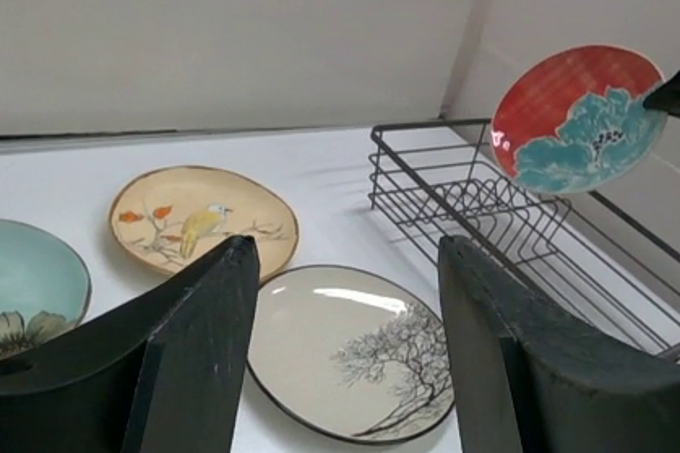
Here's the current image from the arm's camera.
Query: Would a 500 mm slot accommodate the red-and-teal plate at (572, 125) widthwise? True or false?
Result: true
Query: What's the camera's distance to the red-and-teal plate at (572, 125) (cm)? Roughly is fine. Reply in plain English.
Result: Measured from the camera, the red-and-teal plate at (572, 125) is 74 cm away.
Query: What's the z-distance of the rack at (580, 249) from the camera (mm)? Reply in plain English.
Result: In camera coordinates, the rack at (580, 249) has a depth of 917 mm.
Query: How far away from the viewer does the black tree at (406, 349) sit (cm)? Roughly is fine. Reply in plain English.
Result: The z-distance from the camera to the black tree at (406, 349) is 62 cm.
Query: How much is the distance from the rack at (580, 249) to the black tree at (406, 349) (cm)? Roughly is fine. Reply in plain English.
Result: The rack at (580, 249) and the black tree at (406, 349) are 40 cm apart.
